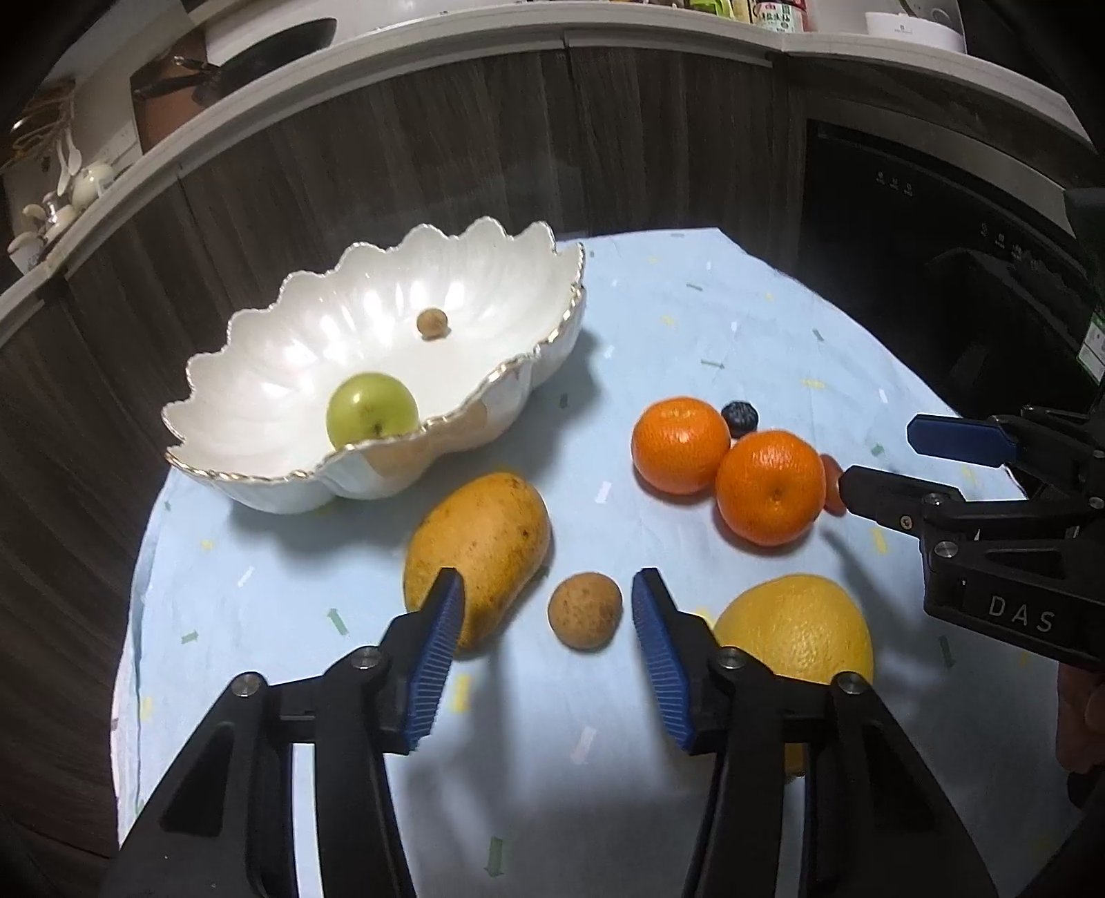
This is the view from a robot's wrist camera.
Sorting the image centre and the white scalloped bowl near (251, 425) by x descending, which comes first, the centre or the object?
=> The centre
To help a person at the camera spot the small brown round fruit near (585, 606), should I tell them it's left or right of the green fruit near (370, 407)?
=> Right
